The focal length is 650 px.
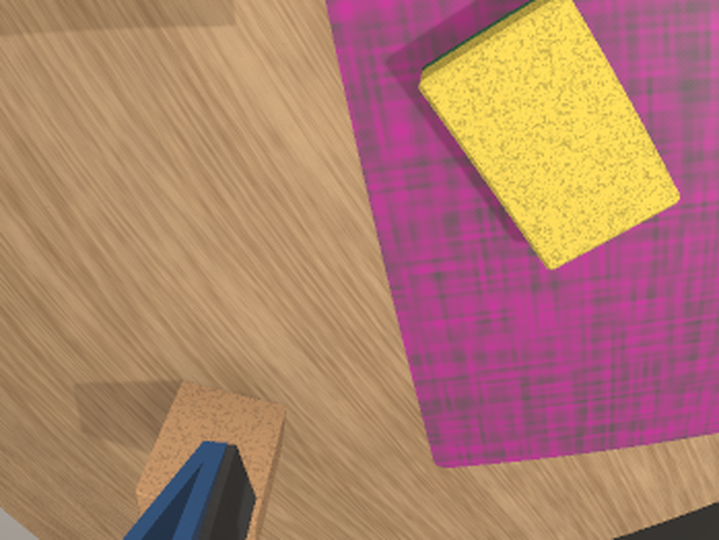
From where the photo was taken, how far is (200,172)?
311mm

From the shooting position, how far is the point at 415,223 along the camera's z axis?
31.0 cm

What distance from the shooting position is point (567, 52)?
23.1cm

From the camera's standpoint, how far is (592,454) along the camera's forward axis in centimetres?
38.9

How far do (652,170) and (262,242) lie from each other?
18.9cm

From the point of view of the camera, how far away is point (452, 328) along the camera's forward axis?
34.3 cm

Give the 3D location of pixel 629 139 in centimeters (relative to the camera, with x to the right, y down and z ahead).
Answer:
(10.9, -5.3, 24.6)

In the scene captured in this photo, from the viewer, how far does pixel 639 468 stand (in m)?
0.393

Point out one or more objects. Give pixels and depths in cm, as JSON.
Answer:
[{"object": "box", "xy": [219, 423], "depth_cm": 37.1}, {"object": "sponge", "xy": [551, 128], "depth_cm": 24.9}]

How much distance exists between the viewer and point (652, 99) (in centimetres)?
25.9

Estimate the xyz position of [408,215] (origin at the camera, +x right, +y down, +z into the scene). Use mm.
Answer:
(23, -26, 308)

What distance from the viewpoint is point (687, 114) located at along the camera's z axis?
0.260 metres
